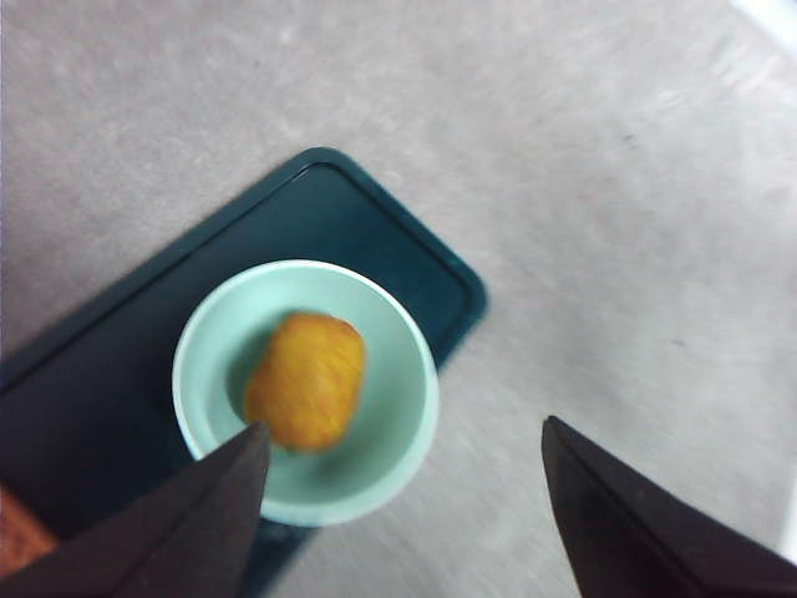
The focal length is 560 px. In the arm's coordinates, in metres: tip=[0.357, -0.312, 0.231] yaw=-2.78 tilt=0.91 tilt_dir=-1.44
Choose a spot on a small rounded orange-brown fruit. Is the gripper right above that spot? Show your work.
Small rounded orange-brown fruit: at (303, 389)
Spot straight below the gripper: (303, 545)
Gap right in the picture ≈ -0.012 m
Gap up in the picture ≈ 0.064 m
Picture right, in the arm's axes = (cos(yaw), sin(yaw)) = (cos(-2.78), sin(-2.78)) = (-0.935, -0.354)
Picture up, in the arm's axes = (-sin(yaw), cos(yaw)) = (0.354, -0.935)
Move = gap right × picture right + gap up × picture up = -0.012 × (-0.935, -0.354) + 0.064 × (0.354, -0.935) = (0.034, -0.056) m
Target = tip + move = (0.357, -0.312) + (0.034, -0.056) = (0.391, -0.368) m
Length of the move = √(0.034² + (-0.056)²) = 0.066 m
Lined up (within 0.02 m)? 0.066 ≥ 0.02, so no
